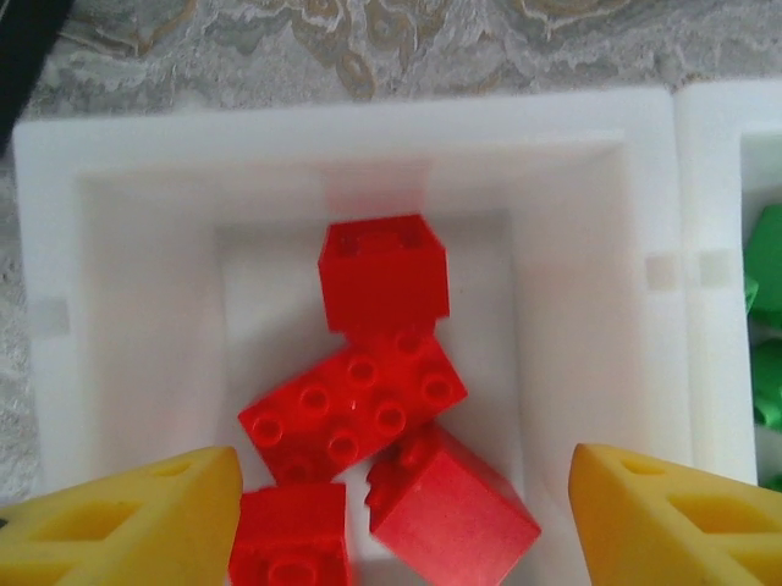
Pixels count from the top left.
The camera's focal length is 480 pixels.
<question>Which side of the red rectangular plastic brick at pixel x=384, y=385 is the green brick at pixel x=764, y=249 not on, left or right?</question>
<answer>left</answer>
<question>Consider two statements: the red rectangular plastic brick at pixel x=384, y=385 is to the right of the green brick at pixel x=764, y=249, and the red rectangular plastic brick at pixel x=384, y=385 is to the left of the green brick at pixel x=764, y=249. Which statement holds, the second claim or the first claim?</question>
<answer>the second claim</answer>
